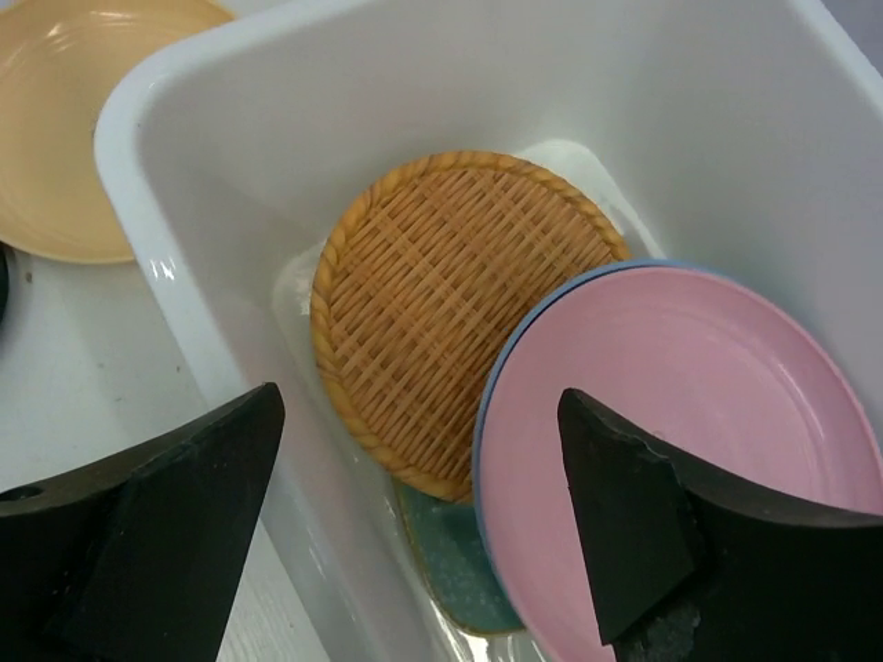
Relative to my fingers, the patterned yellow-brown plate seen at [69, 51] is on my left.
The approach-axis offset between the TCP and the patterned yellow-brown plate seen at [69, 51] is 27.9 cm.
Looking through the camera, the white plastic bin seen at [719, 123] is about 27.0 cm away.
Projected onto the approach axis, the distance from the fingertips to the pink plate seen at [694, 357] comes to 8.1 cm.
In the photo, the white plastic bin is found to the right of the gripper.
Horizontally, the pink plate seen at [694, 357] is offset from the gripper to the right.
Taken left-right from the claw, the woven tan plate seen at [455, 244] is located 1.2 cm right.
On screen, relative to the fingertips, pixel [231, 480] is lower.
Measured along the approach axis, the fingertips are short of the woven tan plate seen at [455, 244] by 12.3 cm.
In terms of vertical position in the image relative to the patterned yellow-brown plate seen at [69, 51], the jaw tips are further down.
